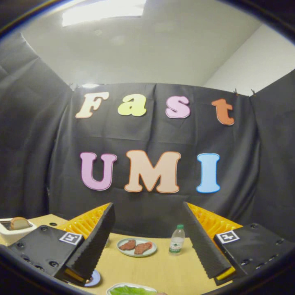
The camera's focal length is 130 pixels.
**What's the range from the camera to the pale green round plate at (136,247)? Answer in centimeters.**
It's roughly 49.1 centimeters from the lens.

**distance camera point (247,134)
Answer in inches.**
Roughly 31.8 inches from the viewpoint.

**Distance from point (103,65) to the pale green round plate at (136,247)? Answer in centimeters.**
It's about 275.0 centimeters.

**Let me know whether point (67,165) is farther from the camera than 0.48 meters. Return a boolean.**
true

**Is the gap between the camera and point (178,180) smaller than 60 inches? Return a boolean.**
true

